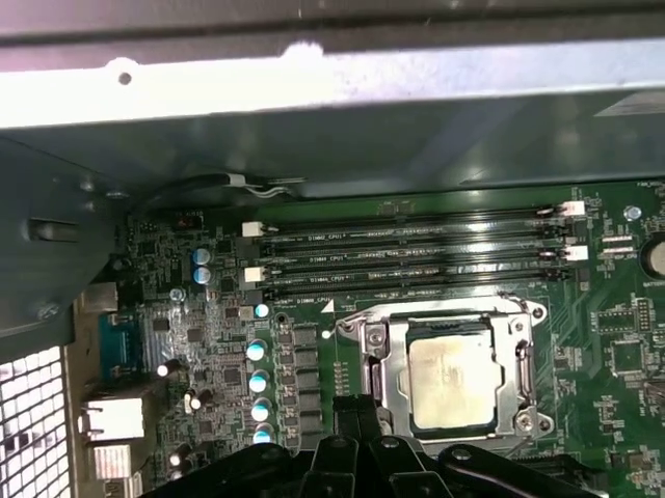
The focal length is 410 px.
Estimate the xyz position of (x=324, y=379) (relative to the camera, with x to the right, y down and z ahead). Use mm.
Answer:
(-3, 61, 201)

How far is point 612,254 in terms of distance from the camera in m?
0.20

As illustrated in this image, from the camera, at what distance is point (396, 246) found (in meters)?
0.20

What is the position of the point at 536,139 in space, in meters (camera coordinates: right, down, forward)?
(0.062, -0.034, 0.122)

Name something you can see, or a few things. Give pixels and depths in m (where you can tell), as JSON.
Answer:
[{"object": "case wall", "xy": [313, 125]}, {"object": "cpu cover", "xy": [387, 363], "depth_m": 0.195}]

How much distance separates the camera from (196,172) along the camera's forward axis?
14.2cm

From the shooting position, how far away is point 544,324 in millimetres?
203

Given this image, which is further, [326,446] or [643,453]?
[643,453]

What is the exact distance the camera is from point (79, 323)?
0.566 feet

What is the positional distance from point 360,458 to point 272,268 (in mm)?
104

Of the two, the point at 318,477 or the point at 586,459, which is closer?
the point at 318,477

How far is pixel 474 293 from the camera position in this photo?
0.660 feet

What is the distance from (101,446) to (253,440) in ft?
0.22

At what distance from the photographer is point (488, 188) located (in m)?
0.20

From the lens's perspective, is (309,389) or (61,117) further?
(309,389)

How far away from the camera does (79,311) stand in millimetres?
173

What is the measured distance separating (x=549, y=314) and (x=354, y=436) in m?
0.13
